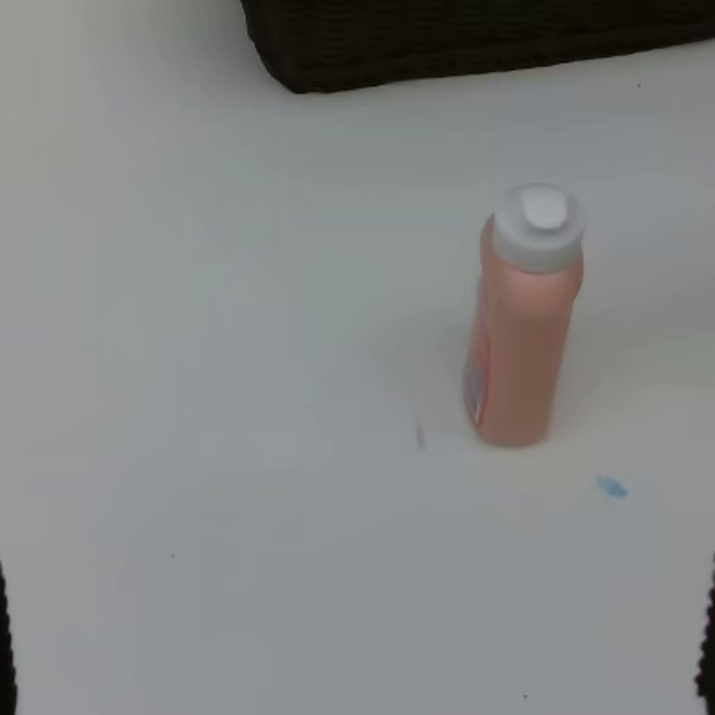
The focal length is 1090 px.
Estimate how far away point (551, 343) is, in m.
0.37
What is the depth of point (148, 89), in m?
0.55
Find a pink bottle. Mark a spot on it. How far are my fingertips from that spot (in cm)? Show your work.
Where the fingertips would meet: at (353, 587), depth: about 12.4 cm
Pink bottle: at (533, 239), depth: about 34.0 cm
Forward = object depth - fingertip depth = 34.0 - 12.4 = 21.6 cm
Right of the fingertips: about 6.2 cm
Down from the fingertips: about -5.5 cm
Distance = sqrt(forward^2 + right^2 + down^2) = sqrt(21.6^2 + 6.2^2 + (-5.5)^2) = 23.1 cm
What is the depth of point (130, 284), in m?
0.48
